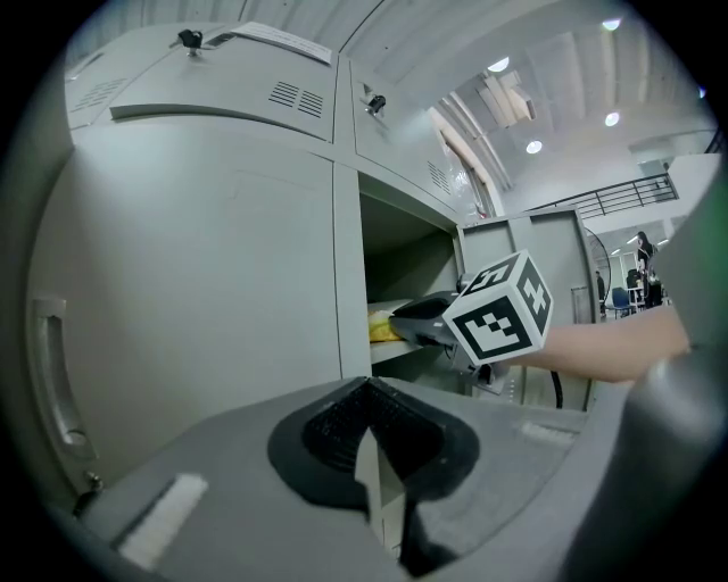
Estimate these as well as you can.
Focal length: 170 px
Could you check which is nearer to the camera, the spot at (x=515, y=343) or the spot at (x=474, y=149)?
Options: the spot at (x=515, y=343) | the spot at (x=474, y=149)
the spot at (x=515, y=343)
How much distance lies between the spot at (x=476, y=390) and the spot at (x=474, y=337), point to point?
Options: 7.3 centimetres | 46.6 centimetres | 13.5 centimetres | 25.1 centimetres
25.1 centimetres
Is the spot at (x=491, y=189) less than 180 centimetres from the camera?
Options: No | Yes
No
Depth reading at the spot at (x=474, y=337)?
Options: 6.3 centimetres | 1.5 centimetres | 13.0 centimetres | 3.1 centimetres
13.0 centimetres
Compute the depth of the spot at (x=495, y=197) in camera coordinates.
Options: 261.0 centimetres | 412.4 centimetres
412.4 centimetres
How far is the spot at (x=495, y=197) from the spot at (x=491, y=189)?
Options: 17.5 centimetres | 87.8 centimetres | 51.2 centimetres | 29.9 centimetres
29.9 centimetres
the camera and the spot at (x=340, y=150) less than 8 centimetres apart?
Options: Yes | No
No
